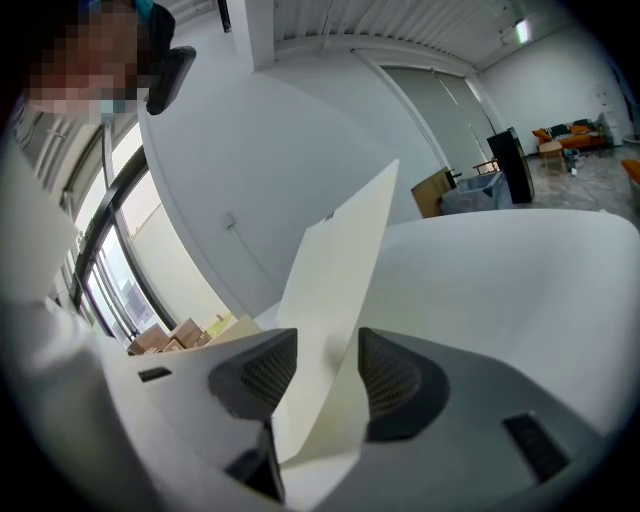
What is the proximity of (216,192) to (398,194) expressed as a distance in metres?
1.355

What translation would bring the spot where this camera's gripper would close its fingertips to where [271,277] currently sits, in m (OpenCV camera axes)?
(-0.346, 0.103, 0.870)

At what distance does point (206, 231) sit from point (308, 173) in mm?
796

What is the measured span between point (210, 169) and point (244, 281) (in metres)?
0.817

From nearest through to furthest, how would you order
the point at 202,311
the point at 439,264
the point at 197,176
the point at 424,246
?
the point at 439,264
the point at 424,246
the point at 197,176
the point at 202,311

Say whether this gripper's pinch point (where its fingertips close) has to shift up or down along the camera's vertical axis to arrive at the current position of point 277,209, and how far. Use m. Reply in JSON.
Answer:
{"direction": "up", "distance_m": 0.346}

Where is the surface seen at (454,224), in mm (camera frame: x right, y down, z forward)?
(277, -64, 260)

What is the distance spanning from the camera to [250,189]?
35.10 inches

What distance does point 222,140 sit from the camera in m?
0.804

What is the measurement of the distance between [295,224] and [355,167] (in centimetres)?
61.6

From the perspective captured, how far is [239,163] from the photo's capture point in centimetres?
85.4

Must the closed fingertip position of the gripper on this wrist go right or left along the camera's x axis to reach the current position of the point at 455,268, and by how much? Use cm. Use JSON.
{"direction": "right", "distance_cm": 19.8}

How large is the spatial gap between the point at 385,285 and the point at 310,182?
910 millimetres

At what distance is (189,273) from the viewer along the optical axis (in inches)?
49.33

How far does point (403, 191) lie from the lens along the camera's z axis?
1123 mm

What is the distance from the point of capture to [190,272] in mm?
1254

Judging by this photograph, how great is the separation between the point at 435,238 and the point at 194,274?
1870 mm

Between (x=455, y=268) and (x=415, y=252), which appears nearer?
(x=455, y=268)

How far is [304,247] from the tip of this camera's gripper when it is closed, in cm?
22.8

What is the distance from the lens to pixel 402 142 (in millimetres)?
1085

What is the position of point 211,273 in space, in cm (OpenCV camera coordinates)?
(-76.0, 13.0, 87.9)

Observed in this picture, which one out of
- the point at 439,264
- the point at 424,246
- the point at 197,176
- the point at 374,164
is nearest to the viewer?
the point at 439,264

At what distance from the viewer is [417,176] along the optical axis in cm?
114.4

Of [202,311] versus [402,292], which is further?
[202,311]

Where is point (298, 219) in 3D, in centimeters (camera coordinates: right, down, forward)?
(-16.9, -23.0, 97.5)

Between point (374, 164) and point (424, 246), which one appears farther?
point (374, 164)

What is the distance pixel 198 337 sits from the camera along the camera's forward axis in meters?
0.926
